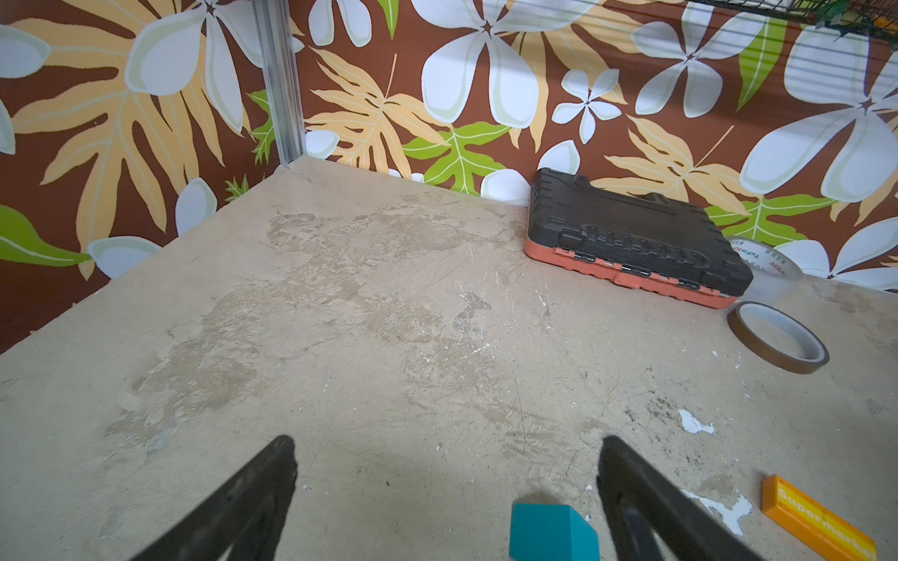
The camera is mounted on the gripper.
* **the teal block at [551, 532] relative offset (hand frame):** right by 6.4 cm / down by 12.7 cm / forward by 4.4 cm
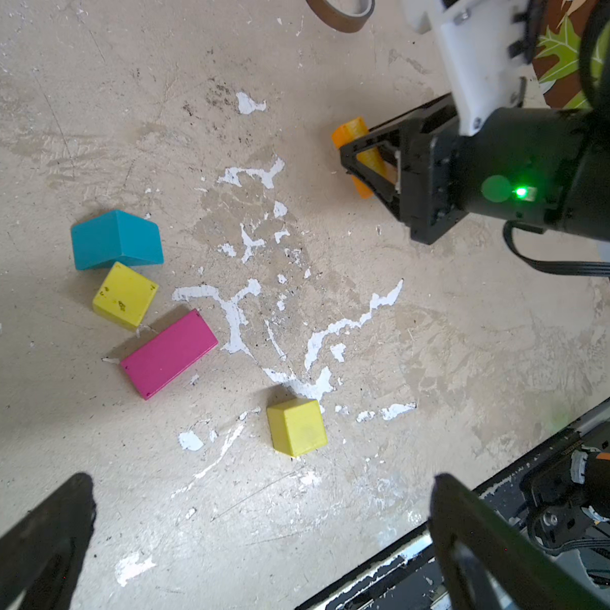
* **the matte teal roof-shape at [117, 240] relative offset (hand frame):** left by 9.0 cm / up by 2.2 cm / forward by 15.2 cm
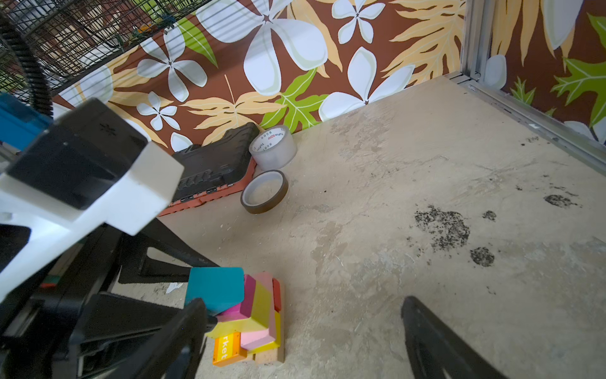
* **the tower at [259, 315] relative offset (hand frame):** left by 3.6 cm / down by 8.9 cm / forward by 5.8 cm
